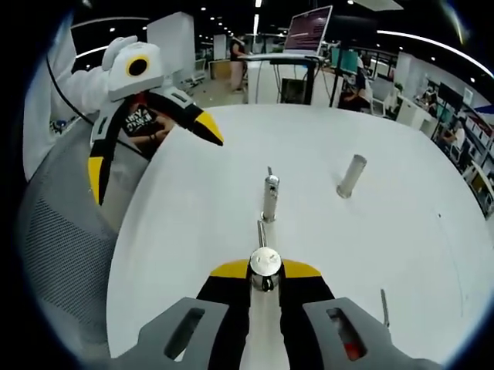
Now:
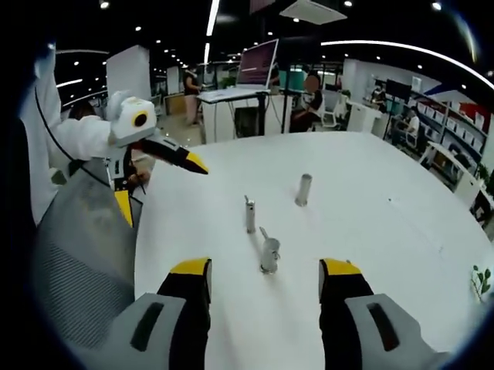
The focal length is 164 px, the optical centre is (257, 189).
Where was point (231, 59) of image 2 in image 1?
[281, 33]
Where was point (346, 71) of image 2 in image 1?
[400, 64]
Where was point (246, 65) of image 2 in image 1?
[296, 31]
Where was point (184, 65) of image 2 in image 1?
[232, 33]
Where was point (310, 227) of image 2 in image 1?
[350, 231]
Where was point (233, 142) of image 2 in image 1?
[274, 106]
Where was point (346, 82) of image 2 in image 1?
[398, 76]
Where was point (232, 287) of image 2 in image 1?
hidden
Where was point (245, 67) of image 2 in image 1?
[295, 32]
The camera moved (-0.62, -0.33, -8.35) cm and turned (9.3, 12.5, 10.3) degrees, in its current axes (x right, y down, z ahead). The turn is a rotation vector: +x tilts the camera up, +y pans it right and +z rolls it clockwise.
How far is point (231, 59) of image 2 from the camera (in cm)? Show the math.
Match in image 1: (281, 33)
Lens distortion: too large to triangulate
Depth ≈ 399.0 cm
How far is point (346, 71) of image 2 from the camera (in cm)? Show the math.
Match in image 1: (400, 64)
Lens distortion: too large to triangulate
Depth ≈ 384.0 cm
